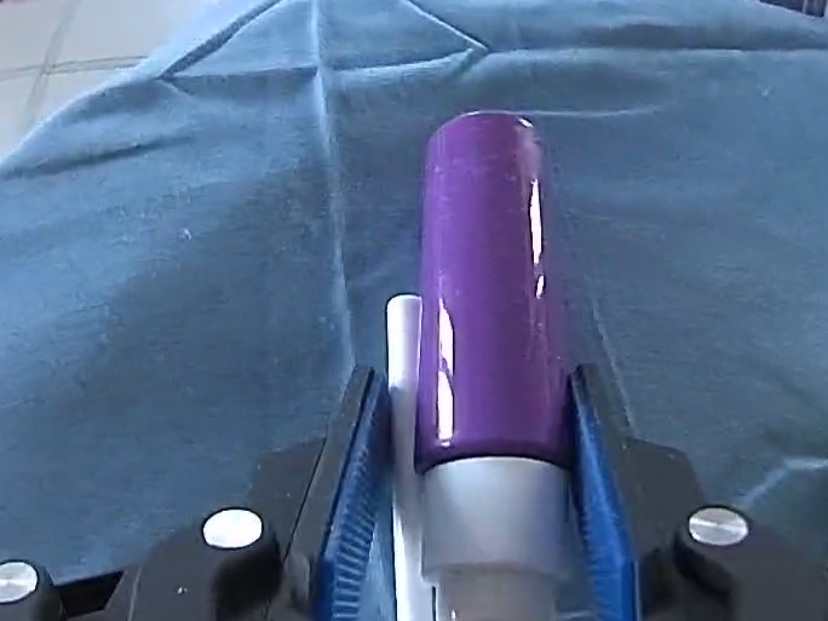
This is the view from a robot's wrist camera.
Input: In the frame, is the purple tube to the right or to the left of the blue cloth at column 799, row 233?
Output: Left.
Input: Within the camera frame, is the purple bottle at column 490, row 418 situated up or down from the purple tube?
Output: Down.
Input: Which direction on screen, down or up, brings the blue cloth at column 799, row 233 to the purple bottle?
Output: Down.
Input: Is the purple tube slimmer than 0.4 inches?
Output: No.
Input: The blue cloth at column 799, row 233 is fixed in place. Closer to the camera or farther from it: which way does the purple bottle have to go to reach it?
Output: Farther.
